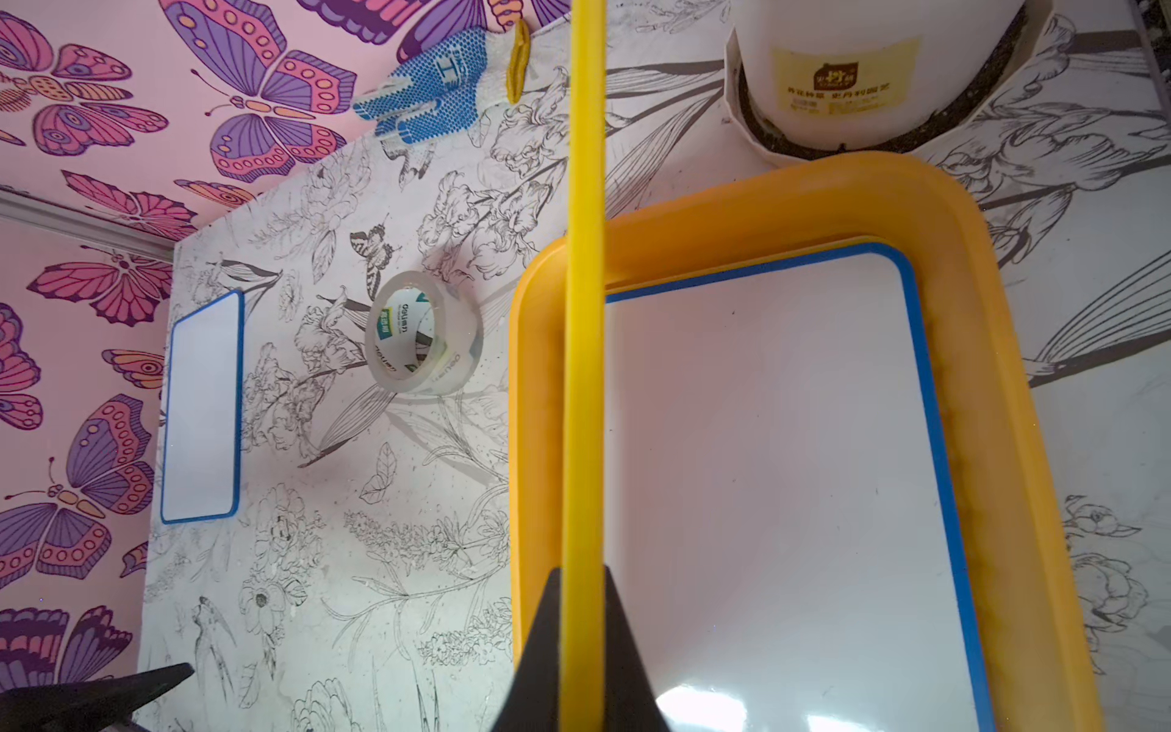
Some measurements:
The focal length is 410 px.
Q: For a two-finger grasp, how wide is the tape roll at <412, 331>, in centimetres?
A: 11.1cm
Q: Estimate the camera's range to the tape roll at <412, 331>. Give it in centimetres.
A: 42.2cm
